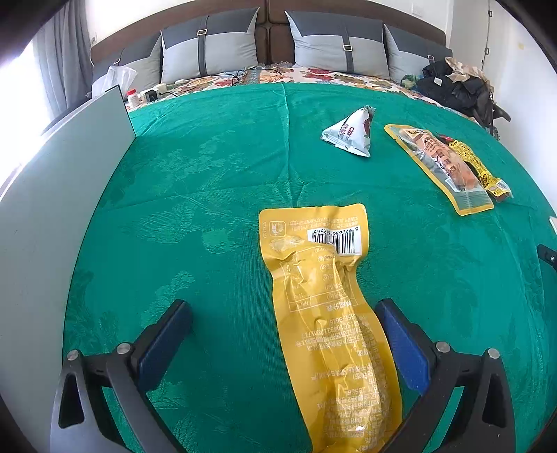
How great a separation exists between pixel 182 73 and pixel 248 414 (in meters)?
1.30

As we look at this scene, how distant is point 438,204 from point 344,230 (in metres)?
0.12

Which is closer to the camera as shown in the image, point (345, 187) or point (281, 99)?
point (345, 187)

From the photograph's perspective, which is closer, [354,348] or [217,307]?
[354,348]

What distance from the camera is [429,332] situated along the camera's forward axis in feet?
0.32

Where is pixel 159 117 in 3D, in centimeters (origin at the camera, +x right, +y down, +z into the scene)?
(-22.1, -22.0, 29.6)

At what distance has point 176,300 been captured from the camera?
103mm

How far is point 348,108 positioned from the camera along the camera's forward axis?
0.28 meters

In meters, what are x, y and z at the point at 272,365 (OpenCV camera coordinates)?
(-0.004, 0.062, 0.093)

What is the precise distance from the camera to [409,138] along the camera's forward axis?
198 millimetres

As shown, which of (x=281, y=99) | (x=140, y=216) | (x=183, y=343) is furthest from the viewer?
(x=281, y=99)

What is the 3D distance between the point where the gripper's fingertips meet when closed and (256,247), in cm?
3.3

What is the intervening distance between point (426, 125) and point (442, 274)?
31.1 centimetres

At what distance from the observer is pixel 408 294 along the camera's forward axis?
0.11 metres

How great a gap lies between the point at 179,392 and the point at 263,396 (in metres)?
0.04

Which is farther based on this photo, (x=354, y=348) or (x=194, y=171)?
(x=194, y=171)

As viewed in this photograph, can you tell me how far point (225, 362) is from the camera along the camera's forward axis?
93mm

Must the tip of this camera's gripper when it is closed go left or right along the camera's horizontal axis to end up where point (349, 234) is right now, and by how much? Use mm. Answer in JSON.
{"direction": "right", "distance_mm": 38}

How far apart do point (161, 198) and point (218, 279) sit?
100 millimetres

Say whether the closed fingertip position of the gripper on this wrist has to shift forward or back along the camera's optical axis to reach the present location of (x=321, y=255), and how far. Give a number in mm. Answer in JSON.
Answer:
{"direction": "back", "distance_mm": 26}

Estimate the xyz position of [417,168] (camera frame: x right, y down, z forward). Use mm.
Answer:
(149, -78, 190)

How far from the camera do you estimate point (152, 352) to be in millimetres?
63

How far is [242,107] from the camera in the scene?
28.2 cm

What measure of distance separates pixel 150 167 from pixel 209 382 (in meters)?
0.21

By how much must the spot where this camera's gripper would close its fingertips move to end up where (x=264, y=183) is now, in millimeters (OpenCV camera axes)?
(-14, -80, 40)

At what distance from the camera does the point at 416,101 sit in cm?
37.4

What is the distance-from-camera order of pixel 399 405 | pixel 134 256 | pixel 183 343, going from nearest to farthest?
pixel 399 405 → pixel 183 343 → pixel 134 256
